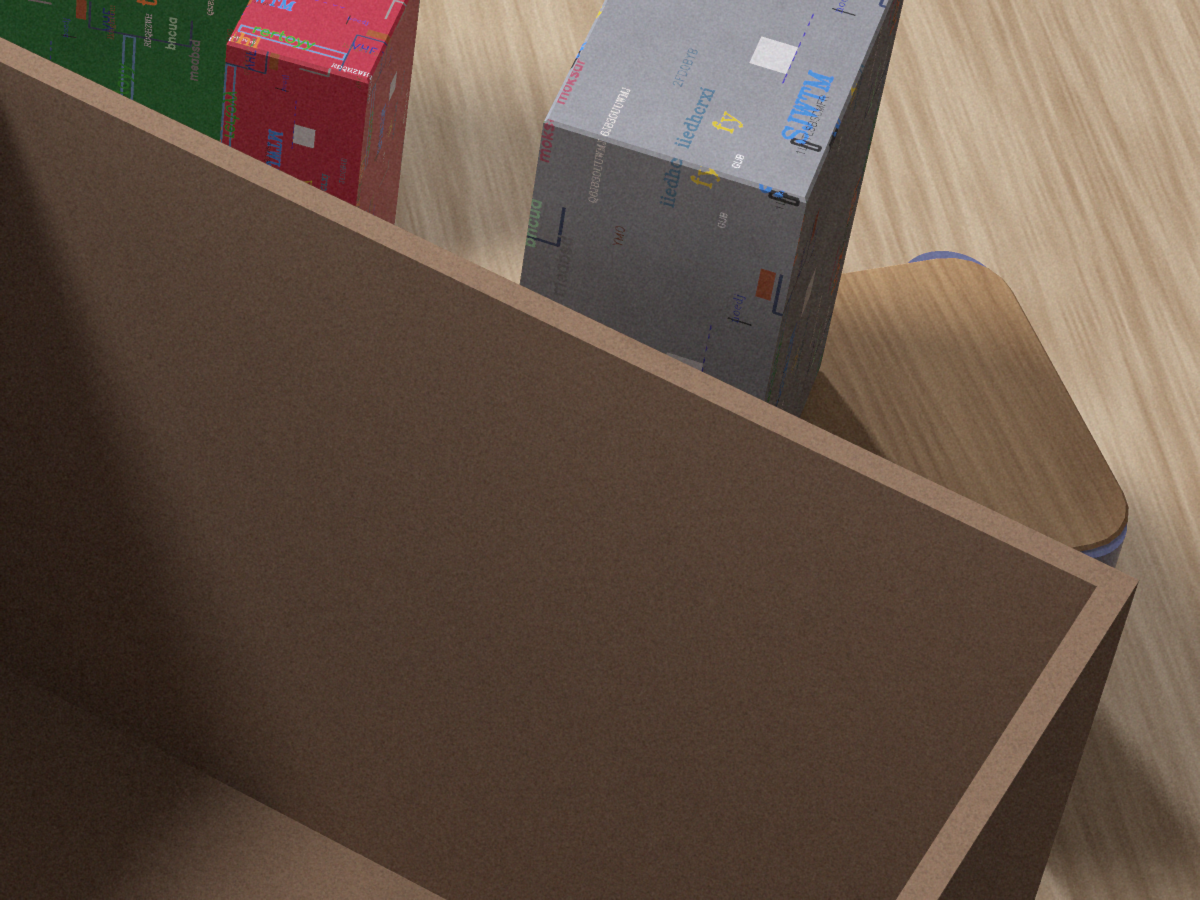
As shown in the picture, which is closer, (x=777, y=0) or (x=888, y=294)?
(x=777, y=0)

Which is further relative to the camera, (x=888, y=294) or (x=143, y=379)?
(x=888, y=294)

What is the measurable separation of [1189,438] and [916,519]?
1.138ft

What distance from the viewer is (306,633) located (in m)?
1.03

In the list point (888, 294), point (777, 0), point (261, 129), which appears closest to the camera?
point (777, 0)

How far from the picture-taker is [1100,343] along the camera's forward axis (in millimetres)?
1244

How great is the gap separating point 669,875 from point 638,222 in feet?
0.58

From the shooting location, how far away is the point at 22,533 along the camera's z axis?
3.480ft

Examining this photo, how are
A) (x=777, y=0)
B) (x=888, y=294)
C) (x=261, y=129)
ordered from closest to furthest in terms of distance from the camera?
(x=777, y=0)
(x=261, y=129)
(x=888, y=294)

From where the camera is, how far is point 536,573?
0.97m

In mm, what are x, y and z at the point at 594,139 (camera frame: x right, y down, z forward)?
(-1, -70, 921)

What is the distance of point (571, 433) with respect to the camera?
0.93 meters

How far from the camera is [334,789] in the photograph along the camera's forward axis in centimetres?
106.3

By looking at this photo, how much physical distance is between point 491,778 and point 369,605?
0.185ft

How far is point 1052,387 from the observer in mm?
1093

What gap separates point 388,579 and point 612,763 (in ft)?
0.23

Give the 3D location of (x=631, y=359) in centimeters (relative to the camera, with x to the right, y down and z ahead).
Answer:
(0.7, -2.0, 90.6)

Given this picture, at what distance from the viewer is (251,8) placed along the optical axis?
102.7 cm

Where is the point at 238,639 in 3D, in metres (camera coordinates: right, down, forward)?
(-0.092, 0.048, 1.043)

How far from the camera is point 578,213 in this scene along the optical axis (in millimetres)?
938

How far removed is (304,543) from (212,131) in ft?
0.71

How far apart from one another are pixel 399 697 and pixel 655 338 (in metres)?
0.13
